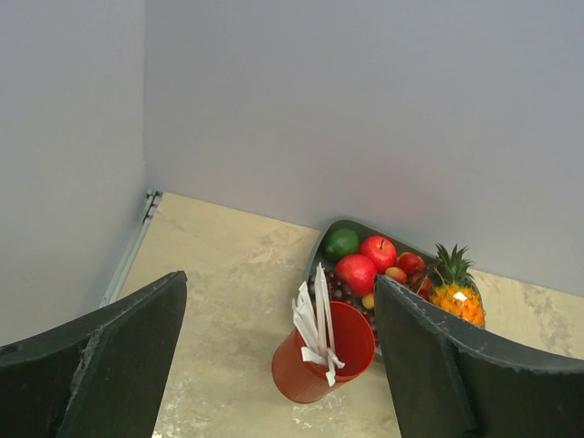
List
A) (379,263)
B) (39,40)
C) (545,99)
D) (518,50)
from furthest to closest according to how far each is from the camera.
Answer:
(379,263) → (545,99) → (518,50) → (39,40)

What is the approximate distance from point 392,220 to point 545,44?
0.380 metres

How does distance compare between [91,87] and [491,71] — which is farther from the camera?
[491,71]

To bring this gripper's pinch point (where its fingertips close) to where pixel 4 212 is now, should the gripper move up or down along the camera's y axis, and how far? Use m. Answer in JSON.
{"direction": "up", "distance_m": 0.032}

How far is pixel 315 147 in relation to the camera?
613mm

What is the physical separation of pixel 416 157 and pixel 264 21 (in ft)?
1.077

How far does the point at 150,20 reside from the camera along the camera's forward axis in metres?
0.472

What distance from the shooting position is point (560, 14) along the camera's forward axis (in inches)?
17.38

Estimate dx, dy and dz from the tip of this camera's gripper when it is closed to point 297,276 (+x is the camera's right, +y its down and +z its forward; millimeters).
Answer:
(7, 80, 540)

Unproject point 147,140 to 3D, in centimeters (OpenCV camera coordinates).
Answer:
(-26.5, -14.4, 62.3)

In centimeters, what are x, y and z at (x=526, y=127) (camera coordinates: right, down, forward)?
(36.3, -15.0, 55.7)

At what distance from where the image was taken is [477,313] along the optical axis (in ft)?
2.078

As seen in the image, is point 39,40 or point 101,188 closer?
point 39,40

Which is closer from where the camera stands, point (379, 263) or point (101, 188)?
point (101, 188)

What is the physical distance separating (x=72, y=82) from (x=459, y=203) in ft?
2.113

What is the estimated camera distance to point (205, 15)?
0.463m

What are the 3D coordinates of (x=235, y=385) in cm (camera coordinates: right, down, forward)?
(-9.4, 24.9, 53.8)

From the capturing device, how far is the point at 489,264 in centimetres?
82.7

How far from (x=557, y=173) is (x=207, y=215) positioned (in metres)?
0.648

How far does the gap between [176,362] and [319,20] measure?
525 millimetres

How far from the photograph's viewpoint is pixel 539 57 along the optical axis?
479mm

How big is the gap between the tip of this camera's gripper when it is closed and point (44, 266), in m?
0.354

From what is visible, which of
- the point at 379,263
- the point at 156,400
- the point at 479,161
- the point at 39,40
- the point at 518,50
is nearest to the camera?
the point at 156,400

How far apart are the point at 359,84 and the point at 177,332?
47.8 centimetres

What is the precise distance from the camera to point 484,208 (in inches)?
27.35

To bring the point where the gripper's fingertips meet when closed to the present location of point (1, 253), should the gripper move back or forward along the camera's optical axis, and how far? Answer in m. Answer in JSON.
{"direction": "forward", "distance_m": 0.154}

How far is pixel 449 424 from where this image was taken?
76mm
